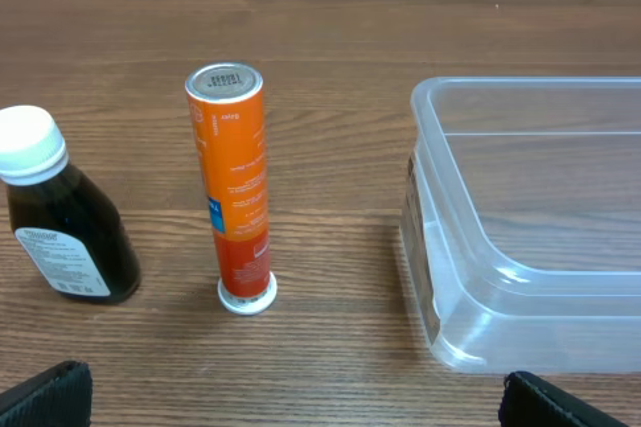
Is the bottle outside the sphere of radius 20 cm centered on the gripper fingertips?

No

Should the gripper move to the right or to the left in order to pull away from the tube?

right

